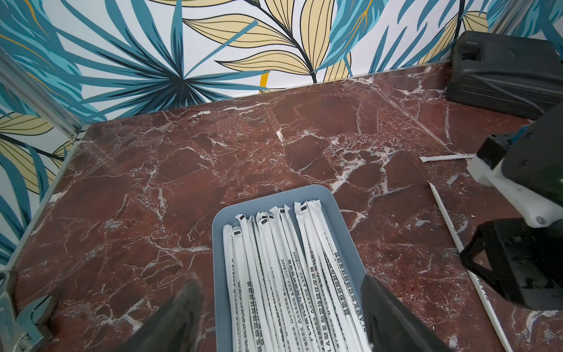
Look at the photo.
Q: How far ahead along the tool axis is the shallow grey-blue plastic tray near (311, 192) from the TCP in centimeters? Return JSON.
A: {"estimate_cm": 21.1}
Q: Left of the end effector or right of it, where's the shallow grey-blue plastic tray? Return JSON.
A: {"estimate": "right"}
